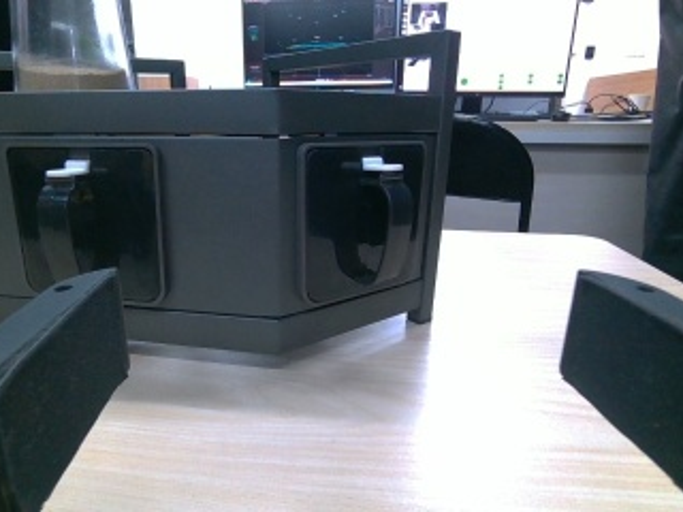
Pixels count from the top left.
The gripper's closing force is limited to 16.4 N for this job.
Which one's nearer, the spot at (163,436) or the spot at (312,340)? Tell me briefly.
Should be the spot at (163,436).
From the camera's viewpoint, is the point at (361,425) closer in than the spot at (425,276)? True or false?
true
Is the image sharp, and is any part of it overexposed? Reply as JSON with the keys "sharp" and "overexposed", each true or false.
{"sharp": false, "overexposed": true}
Tell me the distance from the camera to the spot at (48,71). Tell me briefly.
Roughly 227 mm.
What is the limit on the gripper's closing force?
The gripper's closing force is limited to 16.4 N.
Depth-wise, which is further back, the spot at (35,336) or the spot at (265,26)? Answer in a sentence.
The spot at (265,26) is further.
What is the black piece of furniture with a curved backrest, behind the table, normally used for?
It is normally used for sitting on.
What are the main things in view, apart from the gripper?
A dark dispenser-like unit, a table, a chair and monitors.
